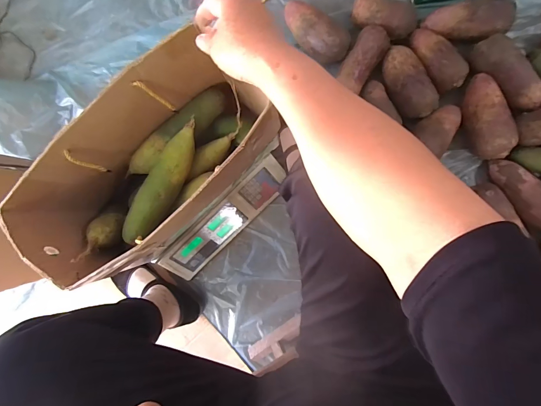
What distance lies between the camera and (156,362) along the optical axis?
414 mm

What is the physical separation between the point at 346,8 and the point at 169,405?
81.9cm

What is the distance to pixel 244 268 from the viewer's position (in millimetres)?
728

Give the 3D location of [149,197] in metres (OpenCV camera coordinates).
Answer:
(-0.191, -0.008, 0.482)

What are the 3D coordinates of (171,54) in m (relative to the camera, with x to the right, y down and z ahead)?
(-0.129, -0.192, 0.401)

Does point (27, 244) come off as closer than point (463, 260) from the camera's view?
No

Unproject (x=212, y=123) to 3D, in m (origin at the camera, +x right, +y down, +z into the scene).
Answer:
(-0.105, -0.142, 0.562)

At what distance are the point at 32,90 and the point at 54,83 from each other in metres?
0.05

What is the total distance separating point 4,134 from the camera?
2.453 ft

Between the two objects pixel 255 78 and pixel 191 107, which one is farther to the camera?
pixel 191 107

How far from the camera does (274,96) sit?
10.23 inches

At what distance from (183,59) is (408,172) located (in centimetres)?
34.7

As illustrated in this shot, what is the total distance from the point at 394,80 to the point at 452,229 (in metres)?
0.57

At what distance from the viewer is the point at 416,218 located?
198 millimetres

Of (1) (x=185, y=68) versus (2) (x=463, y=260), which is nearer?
(2) (x=463, y=260)

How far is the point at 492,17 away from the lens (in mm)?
623

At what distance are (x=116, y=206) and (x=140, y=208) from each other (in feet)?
0.42

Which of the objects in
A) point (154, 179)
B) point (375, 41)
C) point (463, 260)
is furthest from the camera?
point (375, 41)

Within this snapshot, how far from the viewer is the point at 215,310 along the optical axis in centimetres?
73.5

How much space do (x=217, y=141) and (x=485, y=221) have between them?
1.429 ft

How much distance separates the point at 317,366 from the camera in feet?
1.32

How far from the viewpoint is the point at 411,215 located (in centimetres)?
19.9

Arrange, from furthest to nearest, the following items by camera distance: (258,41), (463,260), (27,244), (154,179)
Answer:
(154,179)
(27,244)
(258,41)
(463,260)
